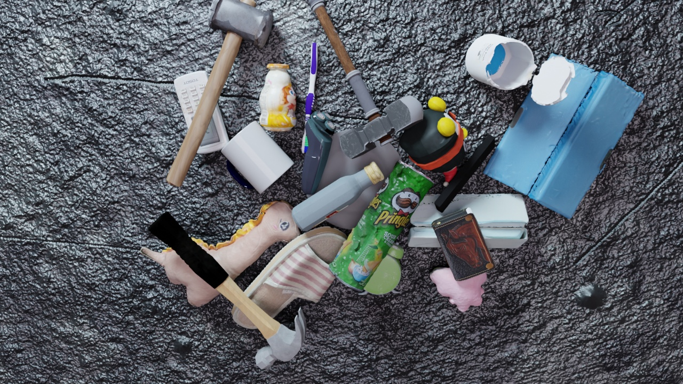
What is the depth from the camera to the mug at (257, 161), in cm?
84.0
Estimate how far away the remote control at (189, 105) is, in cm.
84.5
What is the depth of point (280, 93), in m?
0.78
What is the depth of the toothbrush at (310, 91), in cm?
83.6
